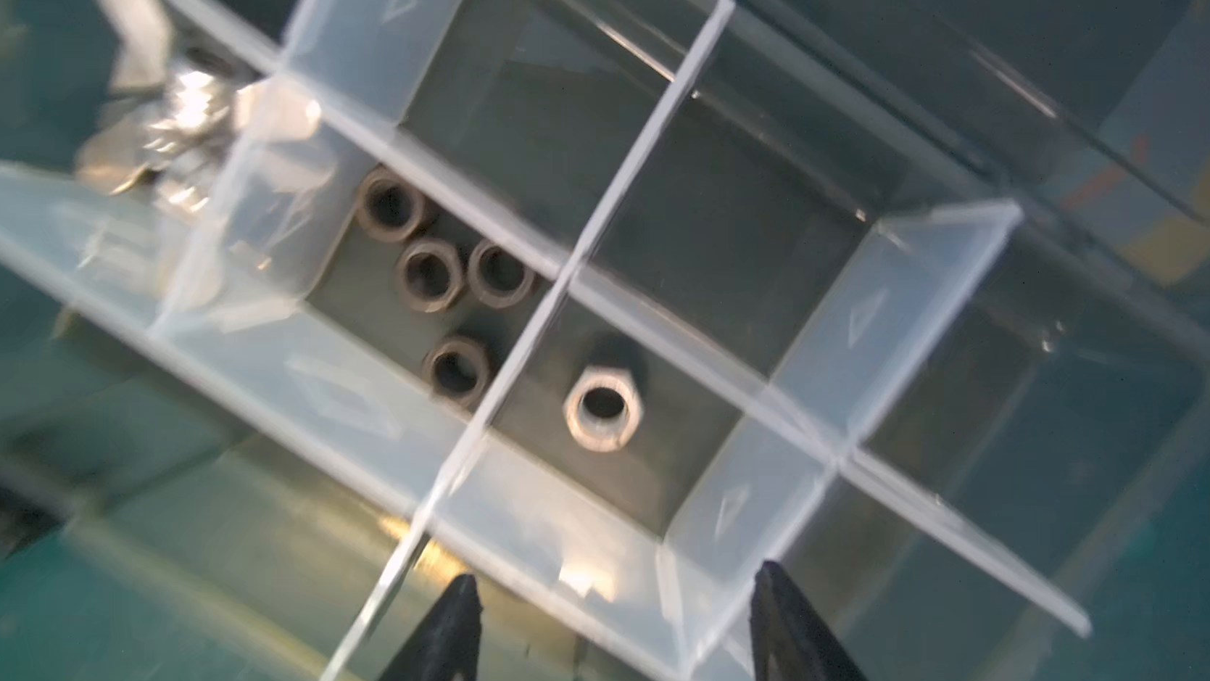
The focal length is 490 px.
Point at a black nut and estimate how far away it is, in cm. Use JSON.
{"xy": [395, 210], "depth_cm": 15.6}
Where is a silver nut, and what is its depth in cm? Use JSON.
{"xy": [603, 410], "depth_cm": 16.0}
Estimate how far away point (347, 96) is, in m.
0.125
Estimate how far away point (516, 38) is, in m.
0.150
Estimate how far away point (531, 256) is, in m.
0.107
